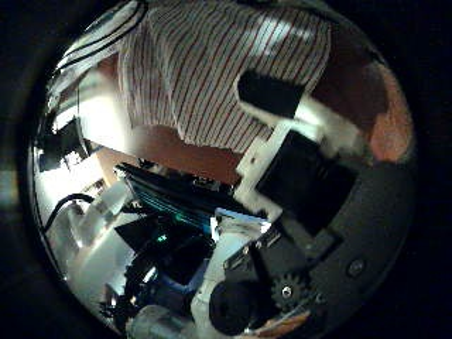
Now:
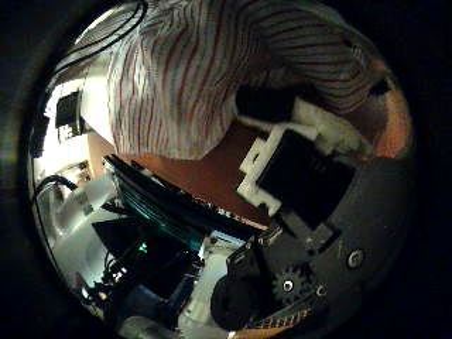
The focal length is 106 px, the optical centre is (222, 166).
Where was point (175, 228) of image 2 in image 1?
[190, 215]
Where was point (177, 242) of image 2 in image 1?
[191, 227]
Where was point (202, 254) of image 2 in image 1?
[214, 236]
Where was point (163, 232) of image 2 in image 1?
[178, 221]
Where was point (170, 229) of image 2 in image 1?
[184, 217]
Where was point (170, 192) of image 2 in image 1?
[177, 183]
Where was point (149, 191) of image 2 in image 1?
[161, 186]
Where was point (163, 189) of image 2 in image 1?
[171, 182]
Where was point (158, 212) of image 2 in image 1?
[172, 204]
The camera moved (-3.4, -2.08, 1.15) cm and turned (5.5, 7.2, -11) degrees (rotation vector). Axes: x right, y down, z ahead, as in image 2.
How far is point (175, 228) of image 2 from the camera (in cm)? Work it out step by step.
Match in image 1: (190, 215)
Lens distortion: too large to triangulate
Depth by eye ≈ 22.6 cm
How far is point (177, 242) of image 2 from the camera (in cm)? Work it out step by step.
Match in image 1: (191, 227)
Lens distortion: too large to triangulate
Depth by eye ≈ 25.9 cm
